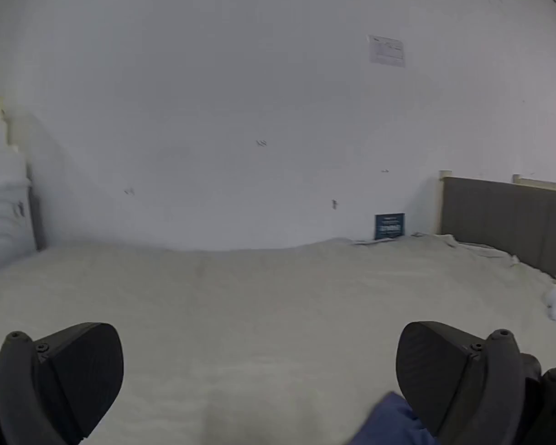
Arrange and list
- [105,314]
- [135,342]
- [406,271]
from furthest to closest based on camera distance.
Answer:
[406,271], [105,314], [135,342]

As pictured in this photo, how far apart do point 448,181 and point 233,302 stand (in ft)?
3.79

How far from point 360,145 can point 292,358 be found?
3.351 ft

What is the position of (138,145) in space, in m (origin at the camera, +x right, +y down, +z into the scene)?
(-0.652, -0.355, 1.059)

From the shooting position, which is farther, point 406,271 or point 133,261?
point 133,261

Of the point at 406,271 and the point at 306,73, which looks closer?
the point at 406,271

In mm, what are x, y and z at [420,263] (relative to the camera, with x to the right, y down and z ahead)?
(528, 160, 865)

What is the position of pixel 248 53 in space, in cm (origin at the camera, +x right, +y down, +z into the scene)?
(-12.6, -78.2, 102.2)

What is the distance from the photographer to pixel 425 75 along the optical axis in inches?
44.64

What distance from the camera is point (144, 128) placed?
3.429 feet

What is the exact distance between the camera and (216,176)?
1.13 meters

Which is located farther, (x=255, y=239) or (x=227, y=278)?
(x=255, y=239)

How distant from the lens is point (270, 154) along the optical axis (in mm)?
1141

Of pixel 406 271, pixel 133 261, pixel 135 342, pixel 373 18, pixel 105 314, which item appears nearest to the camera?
pixel 135 342

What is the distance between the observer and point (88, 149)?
3.375 ft

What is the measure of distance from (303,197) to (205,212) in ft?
1.51

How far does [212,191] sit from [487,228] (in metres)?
1.22

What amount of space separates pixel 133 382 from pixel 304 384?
0.30 metres

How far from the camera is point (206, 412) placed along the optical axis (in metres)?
0.33

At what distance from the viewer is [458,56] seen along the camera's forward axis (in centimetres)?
112.4

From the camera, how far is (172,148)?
1083 mm

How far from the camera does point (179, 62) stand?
3.257 ft

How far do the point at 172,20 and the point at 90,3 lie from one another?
58.4cm
